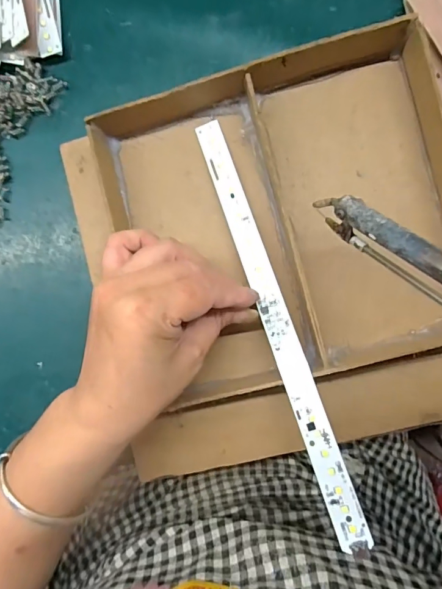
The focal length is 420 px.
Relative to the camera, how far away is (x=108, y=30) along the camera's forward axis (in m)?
0.316

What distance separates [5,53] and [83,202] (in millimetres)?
125

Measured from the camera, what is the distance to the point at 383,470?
1.321ft

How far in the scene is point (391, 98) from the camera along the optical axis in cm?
28.4

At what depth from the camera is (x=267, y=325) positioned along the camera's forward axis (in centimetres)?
26.7

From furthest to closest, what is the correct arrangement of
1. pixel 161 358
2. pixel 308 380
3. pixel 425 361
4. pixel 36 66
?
pixel 36 66 > pixel 425 361 > pixel 308 380 > pixel 161 358

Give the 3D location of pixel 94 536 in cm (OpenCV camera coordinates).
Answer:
(-10.9, 20.9, 36.2)

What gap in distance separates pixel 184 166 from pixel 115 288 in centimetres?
12.5

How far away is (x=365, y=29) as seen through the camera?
0.258m

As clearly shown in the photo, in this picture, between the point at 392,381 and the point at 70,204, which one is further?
the point at 70,204

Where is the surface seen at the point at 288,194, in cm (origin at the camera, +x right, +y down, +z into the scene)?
(4.7, -7.1, 29.4)

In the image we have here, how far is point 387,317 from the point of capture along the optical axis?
27.9cm

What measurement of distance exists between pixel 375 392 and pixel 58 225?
0.862ft

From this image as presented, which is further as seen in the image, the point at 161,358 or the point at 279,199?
the point at 279,199

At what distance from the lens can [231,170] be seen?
294mm

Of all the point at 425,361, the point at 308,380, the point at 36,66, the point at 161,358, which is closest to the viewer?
the point at 161,358

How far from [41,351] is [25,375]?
21 mm

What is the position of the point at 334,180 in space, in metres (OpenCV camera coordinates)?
(0.079, -0.079, 0.291)

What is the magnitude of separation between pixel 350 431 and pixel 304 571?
0.093 meters

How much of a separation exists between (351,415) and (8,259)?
0.280 m

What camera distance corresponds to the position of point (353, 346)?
28.5 cm

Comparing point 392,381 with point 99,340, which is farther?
point 392,381

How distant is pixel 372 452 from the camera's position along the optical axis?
0.408m
